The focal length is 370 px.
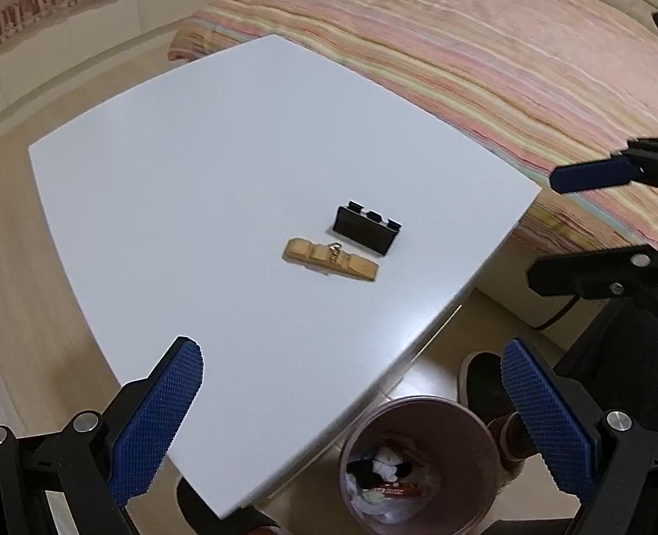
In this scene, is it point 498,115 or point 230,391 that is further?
point 498,115

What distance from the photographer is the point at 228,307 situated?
0.704ft

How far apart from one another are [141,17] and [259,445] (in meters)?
1.753

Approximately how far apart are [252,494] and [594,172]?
25.7 centimetres

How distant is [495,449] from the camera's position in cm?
41.0

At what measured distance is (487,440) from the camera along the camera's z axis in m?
0.425

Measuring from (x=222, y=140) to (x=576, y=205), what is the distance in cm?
46.3

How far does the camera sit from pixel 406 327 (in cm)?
21.5

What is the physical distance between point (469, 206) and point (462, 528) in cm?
39.0

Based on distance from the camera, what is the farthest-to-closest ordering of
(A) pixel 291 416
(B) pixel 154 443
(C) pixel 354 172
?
1. (C) pixel 354 172
2. (A) pixel 291 416
3. (B) pixel 154 443

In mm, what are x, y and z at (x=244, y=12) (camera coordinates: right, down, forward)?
(-212, -599, 719)

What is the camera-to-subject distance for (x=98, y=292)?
211 millimetres

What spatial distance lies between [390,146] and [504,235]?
123mm

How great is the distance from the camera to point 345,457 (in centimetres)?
41.2

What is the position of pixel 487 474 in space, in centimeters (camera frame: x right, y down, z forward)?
(20.6, 28.4, 41.3)

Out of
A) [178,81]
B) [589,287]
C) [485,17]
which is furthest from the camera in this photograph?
[485,17]

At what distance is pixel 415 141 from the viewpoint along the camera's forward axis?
31.3 cm

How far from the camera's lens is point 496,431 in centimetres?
52.4

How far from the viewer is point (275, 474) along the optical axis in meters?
0.166

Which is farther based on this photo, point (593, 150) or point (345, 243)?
point (593, 150)

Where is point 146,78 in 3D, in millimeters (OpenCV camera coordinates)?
(-764, -750, 1249)

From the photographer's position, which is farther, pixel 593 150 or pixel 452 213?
pixel 593 150

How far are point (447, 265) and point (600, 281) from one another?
13.4cm
